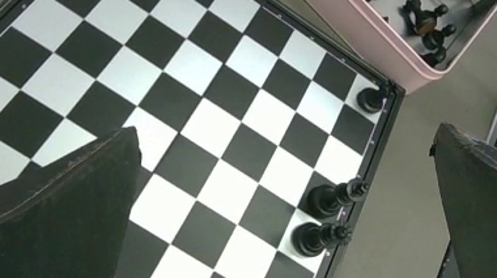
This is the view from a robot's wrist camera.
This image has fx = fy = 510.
Q1. Which way should the camera pan to bring the board at pixel (136,30) to the middle of the frame: right or left?
A1. Left.

Q2. Would the part of the board at pixel (136,30) survive a crop that discards the left half of the image?
A2. No.

